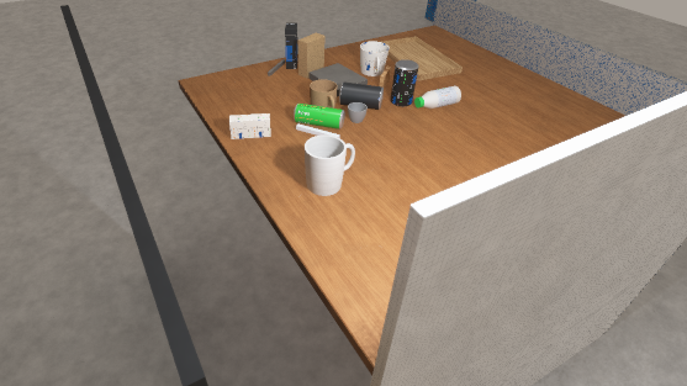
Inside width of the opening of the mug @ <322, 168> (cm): 8 cm
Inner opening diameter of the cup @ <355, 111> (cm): 5 cm
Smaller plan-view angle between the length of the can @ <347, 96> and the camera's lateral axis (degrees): 11 degrees
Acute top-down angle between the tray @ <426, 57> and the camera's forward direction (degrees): 28 degrees
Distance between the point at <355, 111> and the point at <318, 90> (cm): 17 cm
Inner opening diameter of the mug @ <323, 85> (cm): 8 cm
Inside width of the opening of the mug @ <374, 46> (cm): 9 cm
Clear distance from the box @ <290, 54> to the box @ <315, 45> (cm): 3 cm
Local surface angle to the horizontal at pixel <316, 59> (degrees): 90 degrees
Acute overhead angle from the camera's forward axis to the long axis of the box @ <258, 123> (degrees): 76 degrees
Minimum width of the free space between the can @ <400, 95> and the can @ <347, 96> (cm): 3 cm
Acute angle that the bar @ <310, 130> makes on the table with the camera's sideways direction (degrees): 22 degrees
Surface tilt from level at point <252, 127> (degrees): 89 degrees
